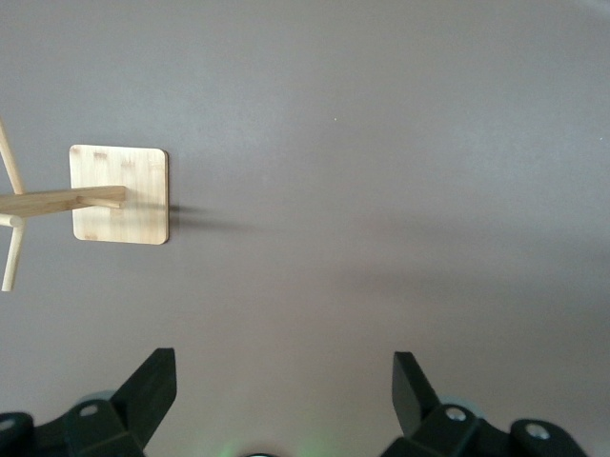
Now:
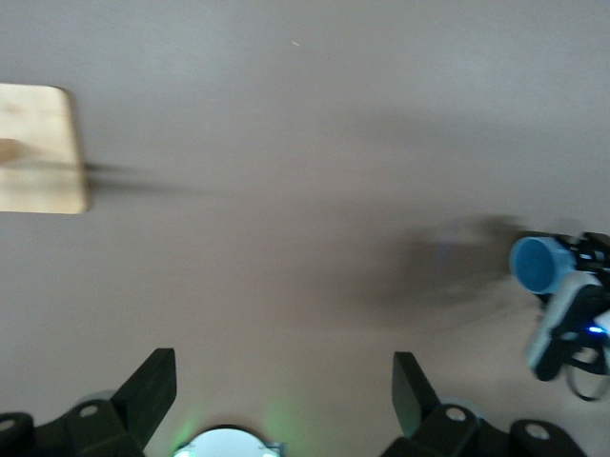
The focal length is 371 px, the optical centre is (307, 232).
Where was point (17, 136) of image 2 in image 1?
[126, 184]
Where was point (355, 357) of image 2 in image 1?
[383, 386]
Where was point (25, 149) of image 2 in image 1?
[130, 194]
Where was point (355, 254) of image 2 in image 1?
[383, 286]
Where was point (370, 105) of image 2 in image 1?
[392, 163]
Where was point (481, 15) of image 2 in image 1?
[474, 99]
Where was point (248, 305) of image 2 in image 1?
[289, 330]
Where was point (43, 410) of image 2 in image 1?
hidden
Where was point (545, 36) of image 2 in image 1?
[524, 113]
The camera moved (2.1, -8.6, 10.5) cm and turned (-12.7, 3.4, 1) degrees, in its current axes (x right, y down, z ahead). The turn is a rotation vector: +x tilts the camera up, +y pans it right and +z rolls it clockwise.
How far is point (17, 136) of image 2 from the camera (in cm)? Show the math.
Same point in image 1: (126, 184)
Lens distortion: small
Corrected for the turn = (126, 184) rotated by (12.7, -3.4, -1) degrees = (85, 97)
Parallax in x = 85 − 17 = 68 px
Pixels from centre = 85 − 307 = -222 px
Depth = (focal length × move right − pixels from centre × move ahead) ÷ parallax = (371 × 2.1 − (-222) × 10.5) ÷ 68 = (779.1 − (-2331)) ÷ 68 = 3110.1 ÷ 68 = 45.7 cm
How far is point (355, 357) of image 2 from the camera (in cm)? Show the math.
Same point in image 1: (383, 386)
Lens distortion: small
Corrected for the turn = (383, 386) rotated by (12.7, -3.4, -1) degrees = (358, 294)
Parallax in y = 294 − 357 = -63 px
Pixels from centre = 294 − 232 = 62 px
Depth = (focal length × move down − pixels from centre × move ahead) ÷ parallax = (371 × (-8.6) − 62 × 10.5) ÷ (-63) = (-3190.6 − 651) ÷ (-63) = -3841.6 ÷ (-63) = 61.0 cm
